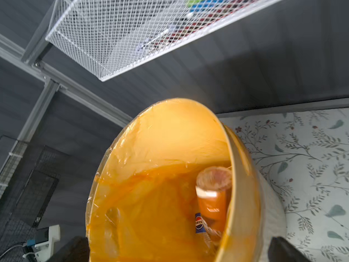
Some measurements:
Prompt: How much does the wrist need to advance for the fingertips to be even with the orange liner at pixel (153,237)? I need it in millimeters. A rough figure will do. Format: JSON
Response: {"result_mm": 186}

Prompt: For alignment with the orange liner at pixel (153,237), is a left correction of the hand required? Format: JSON
Response: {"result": true}

